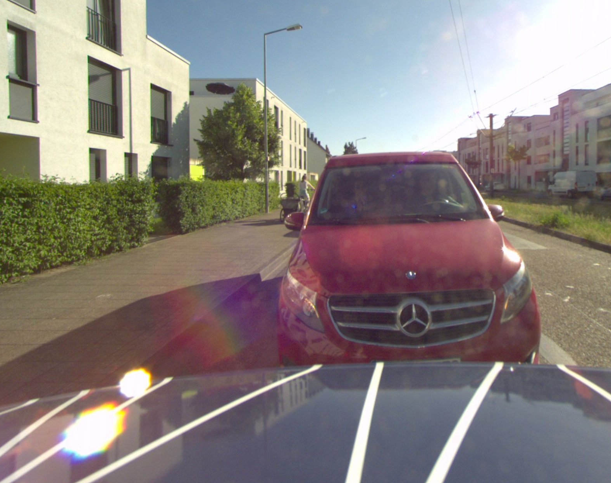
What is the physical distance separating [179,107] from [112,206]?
10.4m

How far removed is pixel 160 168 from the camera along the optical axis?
1607 centimetres

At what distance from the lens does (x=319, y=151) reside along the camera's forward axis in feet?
201

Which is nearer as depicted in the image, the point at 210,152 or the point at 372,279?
the point at 372,279

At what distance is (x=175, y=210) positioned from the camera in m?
10.3

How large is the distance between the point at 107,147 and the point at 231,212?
435cm

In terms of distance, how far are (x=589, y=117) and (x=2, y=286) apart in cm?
4830

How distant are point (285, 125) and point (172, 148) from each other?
1953 cm

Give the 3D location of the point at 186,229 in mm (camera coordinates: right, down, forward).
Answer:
(-3111, -423, 10774)

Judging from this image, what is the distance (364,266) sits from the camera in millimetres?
2472

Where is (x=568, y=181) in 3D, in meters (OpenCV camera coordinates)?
(23.53, -5.09, 26.96)

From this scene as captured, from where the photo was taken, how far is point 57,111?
11.0 m

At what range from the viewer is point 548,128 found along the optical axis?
45734 mm

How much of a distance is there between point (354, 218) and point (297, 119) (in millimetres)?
36930

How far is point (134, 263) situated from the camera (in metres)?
7.92

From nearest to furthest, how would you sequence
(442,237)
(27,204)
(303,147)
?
(442,237) < (27,204) < (303,147)

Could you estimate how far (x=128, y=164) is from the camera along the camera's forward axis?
1422 cm

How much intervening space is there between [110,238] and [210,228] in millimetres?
4580

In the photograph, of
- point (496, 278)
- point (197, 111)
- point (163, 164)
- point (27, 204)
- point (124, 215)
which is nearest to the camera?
point (496, 278)

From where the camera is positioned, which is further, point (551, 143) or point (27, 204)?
point (551, 143)

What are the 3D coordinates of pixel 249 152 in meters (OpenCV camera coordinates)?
(-2.44, -4.20, 17.03)

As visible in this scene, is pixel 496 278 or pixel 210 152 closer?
pixel 496 278

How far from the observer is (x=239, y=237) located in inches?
430
